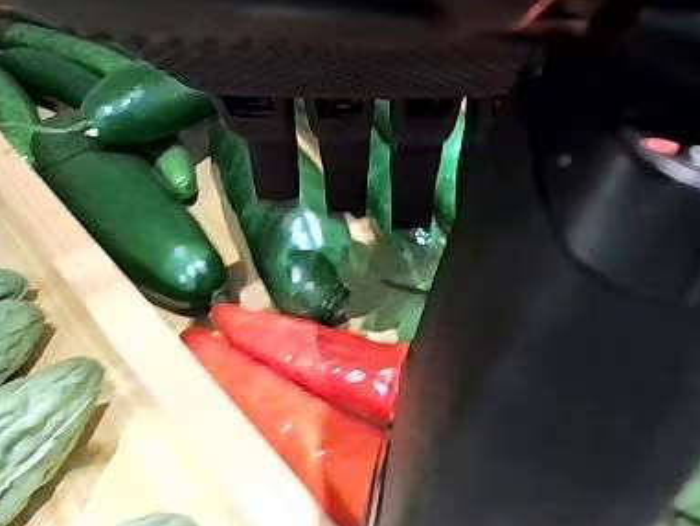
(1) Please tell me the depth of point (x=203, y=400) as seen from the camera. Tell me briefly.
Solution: The camera's distance to point (x=203, y=400) comes out to 17.8 centimetres.
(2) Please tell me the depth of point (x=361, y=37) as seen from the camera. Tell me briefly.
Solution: The camera's distance to point (x=361, y=37) comes out to 6.2 centimetres.
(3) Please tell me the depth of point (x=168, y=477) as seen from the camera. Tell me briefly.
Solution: The camera's distance to point (x=168, y=477) comes out to 19.7 centimetres.
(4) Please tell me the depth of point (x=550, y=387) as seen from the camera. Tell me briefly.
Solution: The camera's distance to point (x=550, y=387) comes out to 6.2 centimetres.
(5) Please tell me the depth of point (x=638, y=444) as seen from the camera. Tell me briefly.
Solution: The camera's distance to point (x=638, y=444) comes out to 6.3 centimetres.
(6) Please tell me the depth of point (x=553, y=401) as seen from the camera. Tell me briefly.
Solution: The camera's distance to point (x=553, y=401) comes out to 6.3 centimetres.
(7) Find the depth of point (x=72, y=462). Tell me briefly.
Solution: Point (x=72, y=462) has a depth from the camera of 19.8 centimetres.
